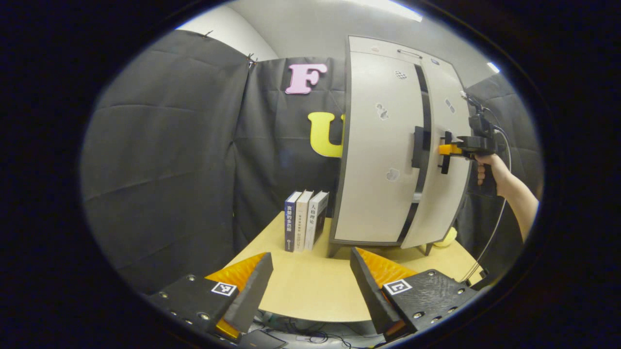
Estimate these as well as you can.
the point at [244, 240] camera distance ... 117.5 centimeters
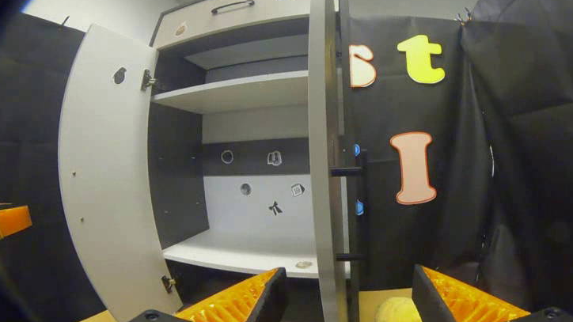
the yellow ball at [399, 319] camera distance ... 42.7 centimeters
